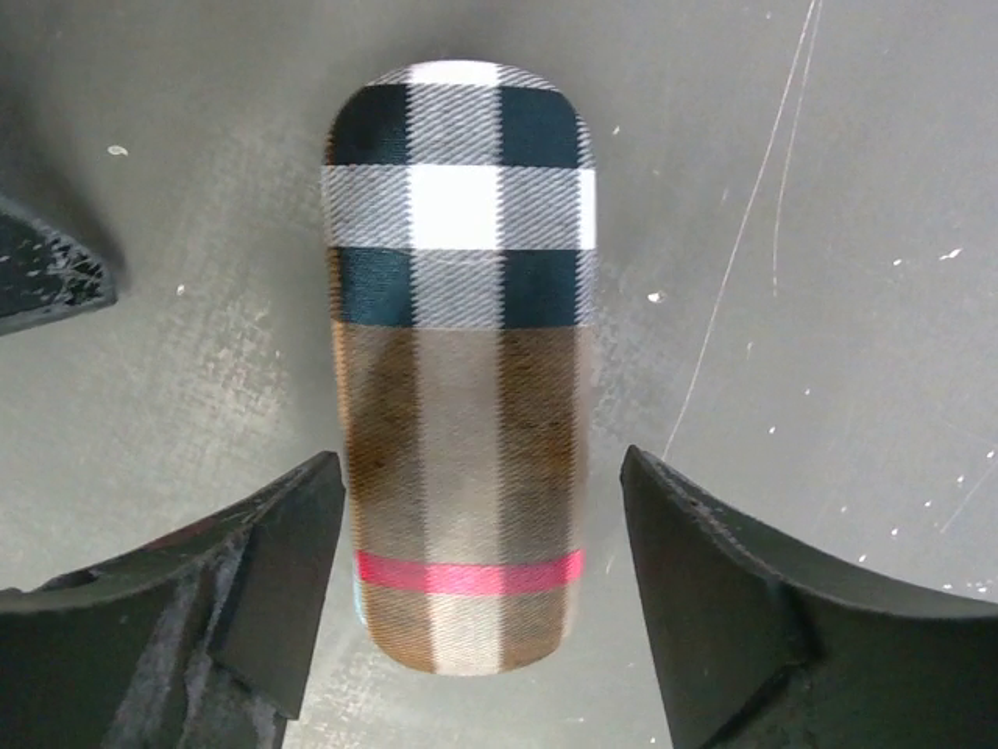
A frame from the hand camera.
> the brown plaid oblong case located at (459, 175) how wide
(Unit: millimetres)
59 millimetres
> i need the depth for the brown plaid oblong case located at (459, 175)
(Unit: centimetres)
12.6 centimetres
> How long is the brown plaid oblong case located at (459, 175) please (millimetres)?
150 millimetres
